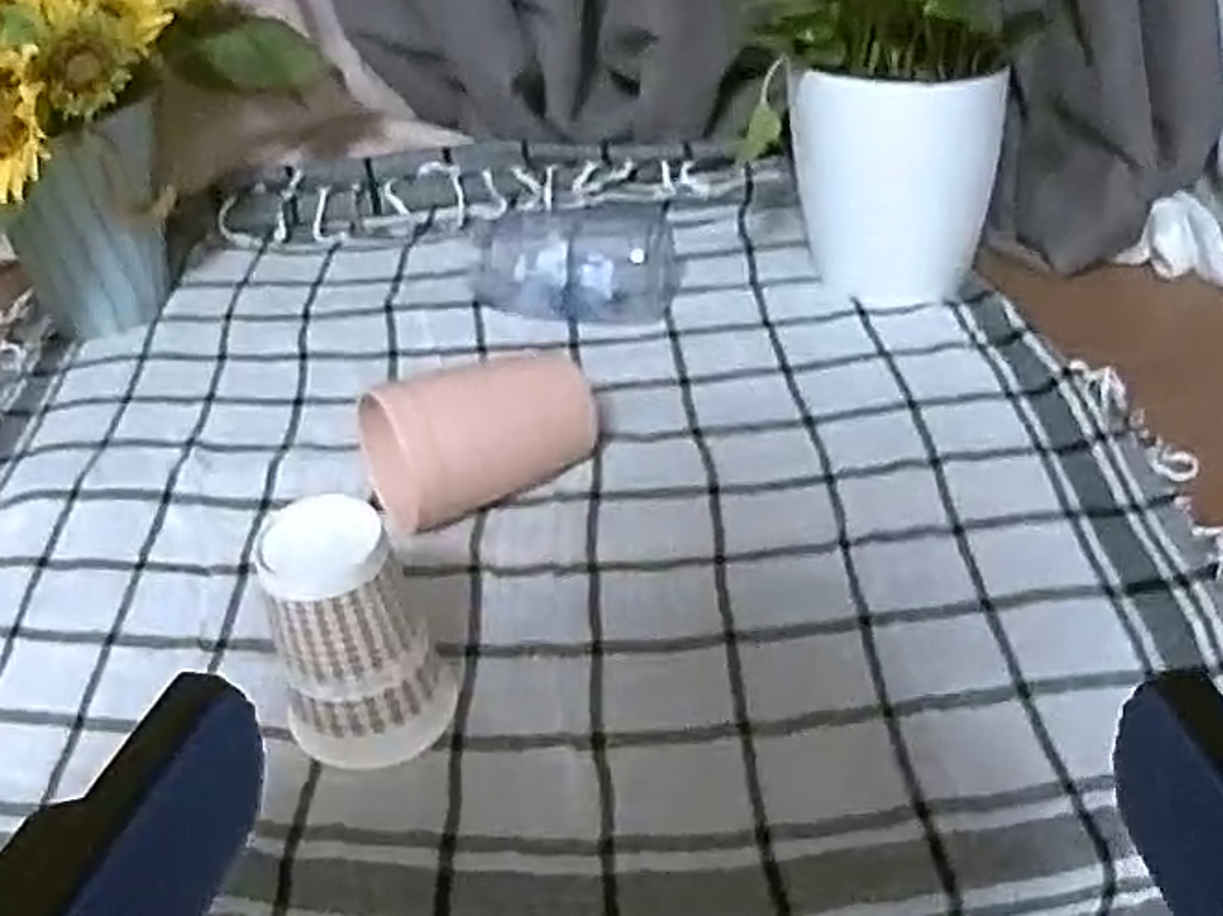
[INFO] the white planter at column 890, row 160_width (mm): 123
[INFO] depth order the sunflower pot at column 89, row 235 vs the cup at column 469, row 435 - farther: sunflower pot
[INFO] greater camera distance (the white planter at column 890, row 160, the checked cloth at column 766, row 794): white planter
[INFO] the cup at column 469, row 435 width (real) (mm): 66
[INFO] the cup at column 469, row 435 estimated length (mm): 123
